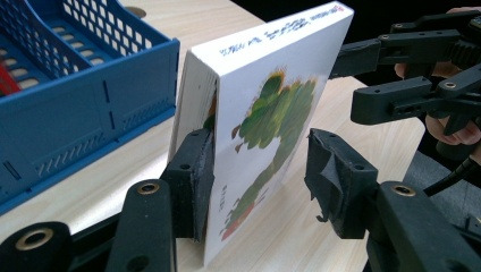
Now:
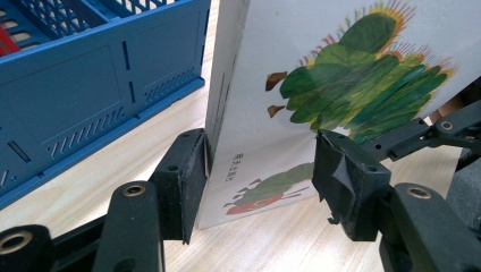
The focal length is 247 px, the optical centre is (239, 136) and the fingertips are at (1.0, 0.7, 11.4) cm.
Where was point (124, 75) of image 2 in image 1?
[104, 106]
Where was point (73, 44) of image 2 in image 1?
[61, 85]
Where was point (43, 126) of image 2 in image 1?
[33, 149]
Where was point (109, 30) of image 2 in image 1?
[92, 72]
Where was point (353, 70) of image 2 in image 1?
[270, 105]
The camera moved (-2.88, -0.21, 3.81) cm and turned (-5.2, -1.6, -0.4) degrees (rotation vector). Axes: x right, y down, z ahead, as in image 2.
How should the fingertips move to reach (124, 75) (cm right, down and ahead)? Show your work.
Match in image 1: (104, 106)
Lens distortion: small
Corrected for the turn = (104, 106) rotated by (5.2, 1.6, 0.4) degrees = (111, 83)
Parallax in x = 111 - 124 = -13 px
Pixels from centre = 111 - 239 = -128 px
Depth = (focal length · move right - pixels from centre · move ahead) / parallax = (247 · (-2.88) - (-128) · 3.81) / (-13) = (-711.36 - (-487.68)) / (-13) = -223.68 / (-13) = 17.2 cm
Right of the camera = (x - centre x) · depth / focal length = (124 - 239) · 17.2 / 247 = -8.0 cm
Down from the camera = (y - centre y) · depth / focal length = (75 - 136) · 17.2 / 247 = -4.2 cm
From the fingertips = (right, down, depth) - fingertips = (-8.0, -4.2, 17.2) - (1.0, 0.7, 11.4) = (-9.0, -4.9, 5.8) cm
Is that point where the fingertips would close? no
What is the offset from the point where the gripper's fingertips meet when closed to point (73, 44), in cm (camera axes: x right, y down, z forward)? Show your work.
Match in image 1: (61, 85)
Lens distortion: small
Corrected for the turn = (61, 85) rotated by (5.2, 1.6, 0.4) degrees = (68, 61)
Parallax in y = 61 - 44 = 17 px
Pixels from centre = 61 - 136 = -75 px
Depth = (focal length · move down - pixels from centre · move ahead) / parallax = (247 · (-0.21) - (-75) · 3.81) / 17 = (-51.87 - (-285.75)) / 17 = 233.88 / 17 = 13.8 cm
Right of the camera = (x - centre x) · depth / focal length = (73 - 239) · 13.8 / 247 = -9.3 cm
Down from the camera = (y - centre y) · depth / focal length = (44 - 136) · 13.8 / 247 = -5.1 cm
From the fingertips = (right, down, depth) - fingertips = (-9.3, -5.1, 13.8) - (1.0, 0.7, 11.4) = (-10.3, -5.8, 2.4) cm
Is that point where the fingertips would close? no
